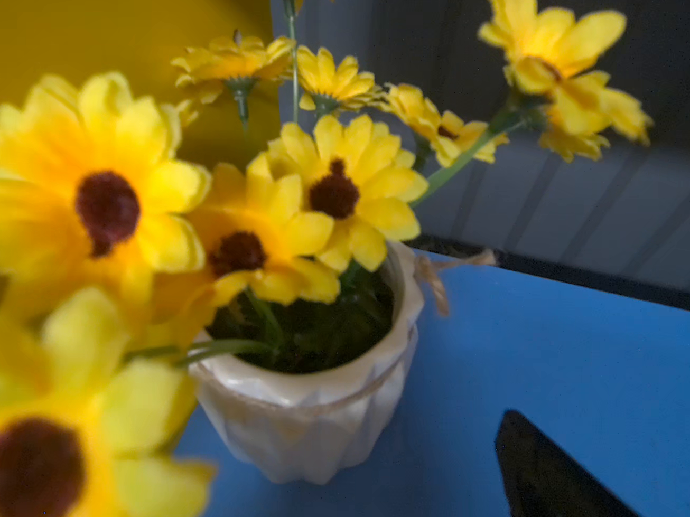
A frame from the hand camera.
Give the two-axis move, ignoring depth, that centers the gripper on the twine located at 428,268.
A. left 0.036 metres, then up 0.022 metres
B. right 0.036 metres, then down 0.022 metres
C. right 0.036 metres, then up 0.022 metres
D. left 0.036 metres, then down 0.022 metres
C
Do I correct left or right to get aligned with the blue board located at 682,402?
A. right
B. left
A
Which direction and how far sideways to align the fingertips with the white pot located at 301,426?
left 0.006 metres
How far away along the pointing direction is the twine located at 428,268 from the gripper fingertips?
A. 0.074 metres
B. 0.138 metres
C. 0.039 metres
C
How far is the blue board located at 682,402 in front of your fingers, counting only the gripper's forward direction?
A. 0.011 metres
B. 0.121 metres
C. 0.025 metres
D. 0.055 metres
D
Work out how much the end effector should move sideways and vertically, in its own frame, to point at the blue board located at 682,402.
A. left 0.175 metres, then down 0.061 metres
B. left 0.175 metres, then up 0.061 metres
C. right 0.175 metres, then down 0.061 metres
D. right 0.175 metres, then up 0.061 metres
C
